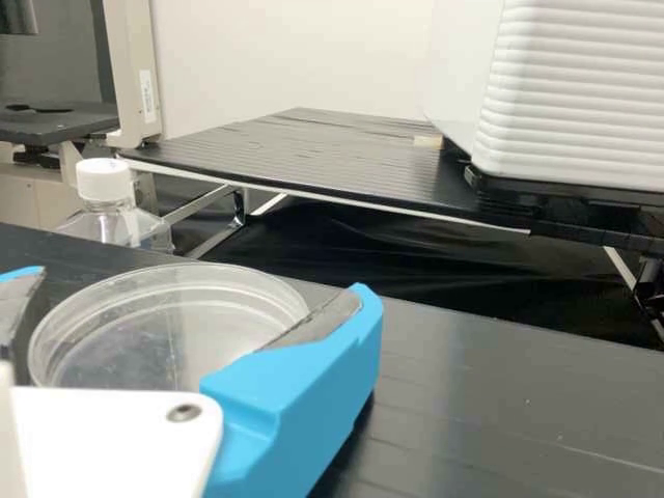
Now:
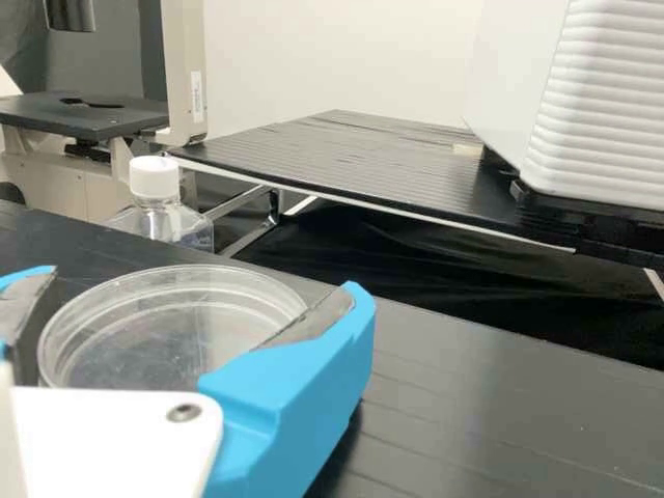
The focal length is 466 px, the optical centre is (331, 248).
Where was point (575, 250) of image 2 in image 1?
[530, 231]
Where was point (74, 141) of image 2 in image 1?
[23, 149]
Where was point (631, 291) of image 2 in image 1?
[594, 271]
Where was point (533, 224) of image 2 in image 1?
[490, 208]
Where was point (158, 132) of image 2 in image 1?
[108, 134]
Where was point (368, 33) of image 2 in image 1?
[327, 30]
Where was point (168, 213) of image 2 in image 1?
[122, 216]
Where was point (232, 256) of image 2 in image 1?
[200, 258]
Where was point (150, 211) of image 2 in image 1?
[102, 215]
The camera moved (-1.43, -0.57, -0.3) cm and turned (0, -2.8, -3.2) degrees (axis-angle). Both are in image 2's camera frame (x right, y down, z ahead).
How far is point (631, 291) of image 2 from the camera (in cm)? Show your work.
Same point in image 1: (594, 271)
Lens distortion: small
With the camera's turn undone = (594, 271) rotated by (0, 2.8, 3.2) degrees = (623, 287)
Parallax in x = 623 - 631 = -8 px, too small to triangulate
Estimated depth ≈ 71.6 cm
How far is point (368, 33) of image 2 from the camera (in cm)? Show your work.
Same point in image 1: (327, 30)
Lens distortion: small
With the camera's turn undone = (327, 30) rotated by (0, 2.8, 3.2) degrees = (362, 30)
Parallax in x = 362 - 368 = -6 px, too small to triangulate
Estimated depth ≈ 102.6 cm
